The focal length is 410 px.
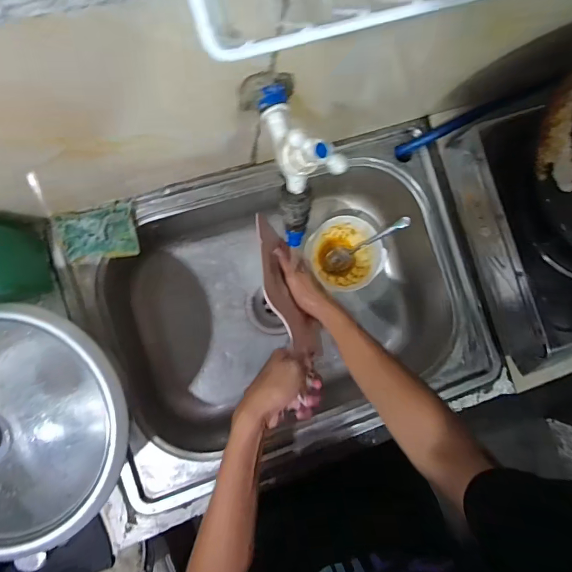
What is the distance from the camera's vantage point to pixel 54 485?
1.773 feet

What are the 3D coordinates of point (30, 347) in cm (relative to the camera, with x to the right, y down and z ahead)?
(-34.0, 8.1, 54.2)

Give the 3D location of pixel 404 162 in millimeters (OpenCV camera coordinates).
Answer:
(193, -201, 661)

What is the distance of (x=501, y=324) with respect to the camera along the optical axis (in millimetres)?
633

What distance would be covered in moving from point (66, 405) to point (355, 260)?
530 millimetres

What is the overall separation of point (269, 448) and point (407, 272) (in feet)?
1.305

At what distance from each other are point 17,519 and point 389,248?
2.250ft

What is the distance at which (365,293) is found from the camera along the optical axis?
791 millimetres

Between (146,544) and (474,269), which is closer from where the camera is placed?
(474,269)

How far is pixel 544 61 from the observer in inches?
21.81

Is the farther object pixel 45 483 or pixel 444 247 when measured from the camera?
pixel 444 247

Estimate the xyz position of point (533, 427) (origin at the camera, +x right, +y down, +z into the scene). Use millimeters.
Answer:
(877, 503, 1448)

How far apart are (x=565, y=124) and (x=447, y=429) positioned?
345 mm

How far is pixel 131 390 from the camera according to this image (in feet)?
1.882

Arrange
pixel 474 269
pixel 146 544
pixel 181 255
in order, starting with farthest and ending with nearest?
pixel 146 544 > pixel 181 255 > pixel 474 269

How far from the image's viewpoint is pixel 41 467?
0.532 m

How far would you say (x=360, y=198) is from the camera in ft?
2.453

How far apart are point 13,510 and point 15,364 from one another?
17.7cm

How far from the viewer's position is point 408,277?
758mm

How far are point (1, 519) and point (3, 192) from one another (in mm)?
404

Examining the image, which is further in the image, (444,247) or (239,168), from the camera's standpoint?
(444,247)

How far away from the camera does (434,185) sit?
2.148 ft

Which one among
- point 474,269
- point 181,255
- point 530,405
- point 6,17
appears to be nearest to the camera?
point 6,17
